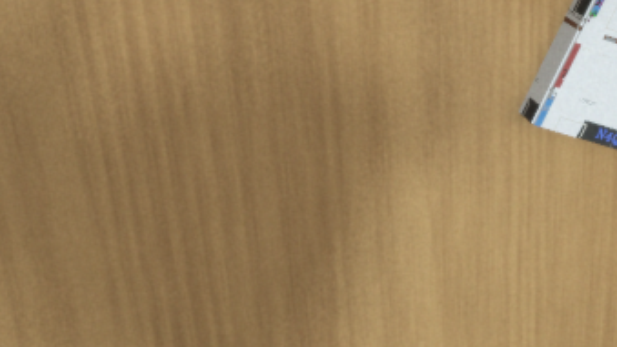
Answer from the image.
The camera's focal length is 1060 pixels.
Query: Is the spot at (208, 115) right of the gripper or left of it?
Result: left
Query: What is the projected distance from the fingertips to the spot at (208, 115) along the approach direction (cm)? Round it. Just the number.
Result: 22
